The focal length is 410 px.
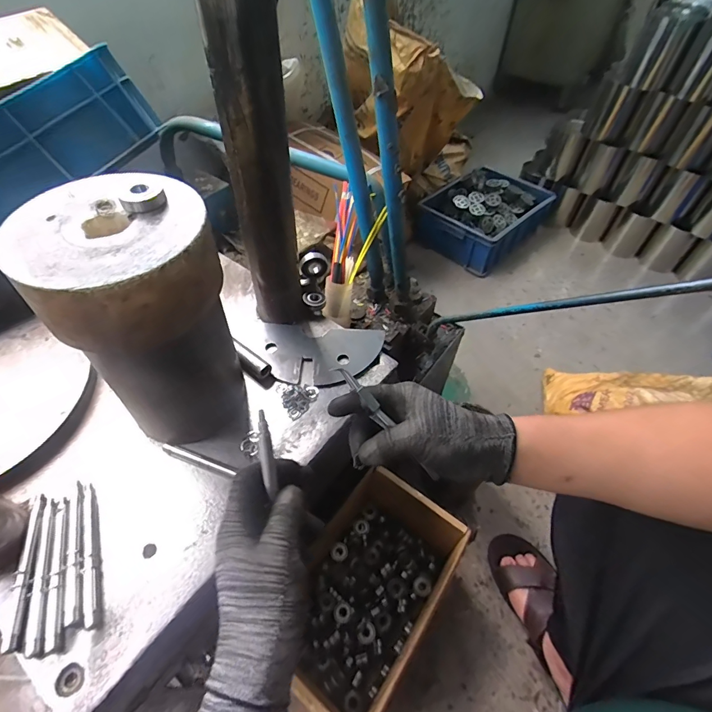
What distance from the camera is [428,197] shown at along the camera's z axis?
1448 mm

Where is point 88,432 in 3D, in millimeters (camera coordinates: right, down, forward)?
(-314, 89, 484)

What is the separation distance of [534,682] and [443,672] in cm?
15.5

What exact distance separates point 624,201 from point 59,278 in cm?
178.2

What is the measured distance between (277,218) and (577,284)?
1281mm

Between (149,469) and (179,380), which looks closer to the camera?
(179,380)

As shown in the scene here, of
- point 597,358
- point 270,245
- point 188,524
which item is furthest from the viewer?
point 597,358

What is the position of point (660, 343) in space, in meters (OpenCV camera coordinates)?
(0.940, -0.043, 1.283)

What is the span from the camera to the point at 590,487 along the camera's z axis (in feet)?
1.192

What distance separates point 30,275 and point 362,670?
723 mm

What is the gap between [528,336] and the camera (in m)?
1.235

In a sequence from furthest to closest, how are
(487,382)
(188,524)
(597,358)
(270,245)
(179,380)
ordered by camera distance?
(597,358)
(487,382)
(270,245)
(188,524)
(179,380)

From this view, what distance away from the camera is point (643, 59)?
45.78 inches

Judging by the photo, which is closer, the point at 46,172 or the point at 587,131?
the point at 46,172

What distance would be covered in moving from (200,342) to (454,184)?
132.8cm

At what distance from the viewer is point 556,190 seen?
4.910 ft

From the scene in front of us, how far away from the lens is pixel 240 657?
0.276m

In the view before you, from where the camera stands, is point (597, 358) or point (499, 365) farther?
point (597, 358)

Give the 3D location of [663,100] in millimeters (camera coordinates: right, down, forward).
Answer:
(908, -755, 1190)

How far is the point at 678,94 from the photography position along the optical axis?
1164 mm

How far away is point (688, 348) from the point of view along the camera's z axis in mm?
1291

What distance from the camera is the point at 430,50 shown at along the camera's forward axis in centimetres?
87.8

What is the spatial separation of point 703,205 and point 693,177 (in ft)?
0.597
